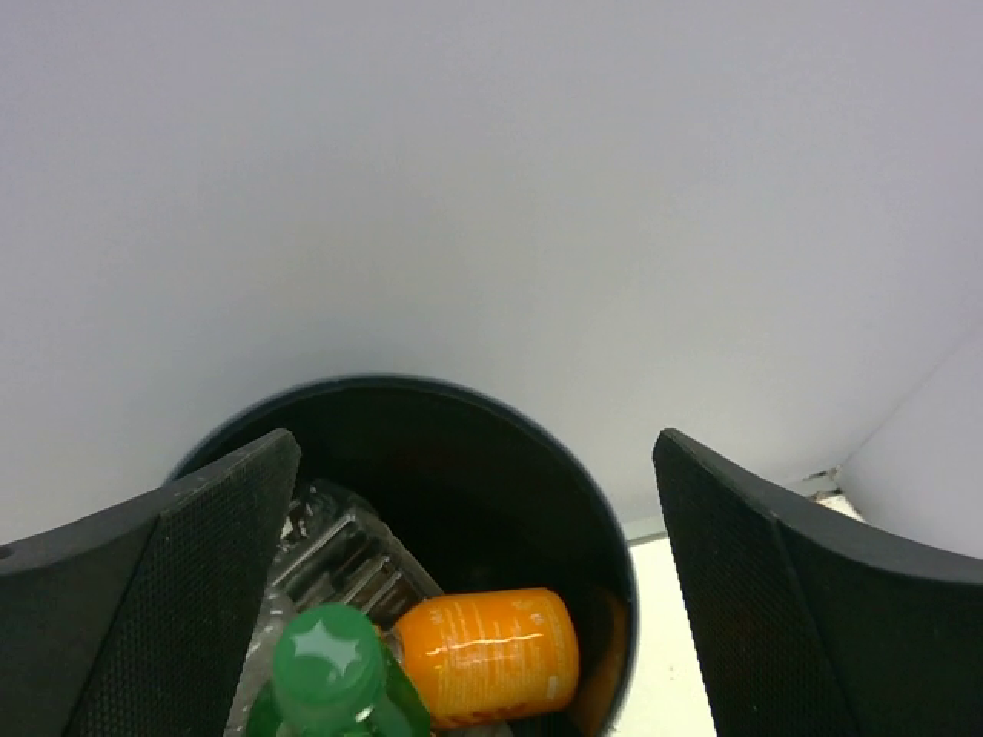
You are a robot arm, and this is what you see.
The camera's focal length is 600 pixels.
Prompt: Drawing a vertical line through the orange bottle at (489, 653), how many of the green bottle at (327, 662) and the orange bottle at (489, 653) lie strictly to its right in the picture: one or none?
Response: none

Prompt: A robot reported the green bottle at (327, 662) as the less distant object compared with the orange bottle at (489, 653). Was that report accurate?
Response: yes

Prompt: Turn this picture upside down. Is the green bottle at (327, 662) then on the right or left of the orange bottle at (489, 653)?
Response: right

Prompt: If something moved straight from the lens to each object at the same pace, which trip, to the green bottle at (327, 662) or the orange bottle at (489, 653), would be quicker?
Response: the green bottle

